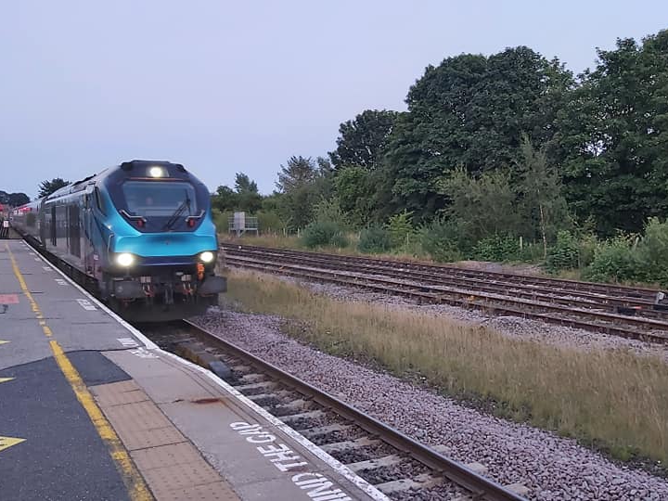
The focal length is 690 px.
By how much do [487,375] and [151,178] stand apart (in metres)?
7.92

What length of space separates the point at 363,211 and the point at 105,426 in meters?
49.9

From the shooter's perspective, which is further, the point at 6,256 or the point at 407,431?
the point at 6,256

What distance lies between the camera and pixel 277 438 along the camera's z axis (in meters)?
6.20

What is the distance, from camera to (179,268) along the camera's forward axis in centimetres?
1321

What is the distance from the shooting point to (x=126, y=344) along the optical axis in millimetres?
10650

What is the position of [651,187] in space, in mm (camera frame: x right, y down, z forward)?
(15500, -3055, 33008)

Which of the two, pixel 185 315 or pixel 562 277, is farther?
pixel 562 277

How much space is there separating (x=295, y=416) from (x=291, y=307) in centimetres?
851

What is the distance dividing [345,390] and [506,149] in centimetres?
3243

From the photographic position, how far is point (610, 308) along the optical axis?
50.9 ft

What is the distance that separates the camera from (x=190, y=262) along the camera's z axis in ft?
43.6

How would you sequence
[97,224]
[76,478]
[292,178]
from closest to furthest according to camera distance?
[76,478]
[97,224]
[292,178]

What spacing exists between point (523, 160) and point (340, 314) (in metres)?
23.2

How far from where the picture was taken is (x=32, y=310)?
14.3m

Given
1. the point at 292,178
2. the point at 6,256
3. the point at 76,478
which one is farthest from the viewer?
the point at 292,178

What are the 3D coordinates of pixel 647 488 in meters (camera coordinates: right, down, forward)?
(2.54, 1.93, 5.50)

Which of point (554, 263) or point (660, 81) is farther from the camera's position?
point (660, 81)

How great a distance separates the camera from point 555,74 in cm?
4151

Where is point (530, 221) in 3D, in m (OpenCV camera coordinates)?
(9.08, -1.35, 31.47)

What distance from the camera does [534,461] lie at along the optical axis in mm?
6107

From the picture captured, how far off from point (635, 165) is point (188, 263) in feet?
94.0

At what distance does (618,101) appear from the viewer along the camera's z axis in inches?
1380
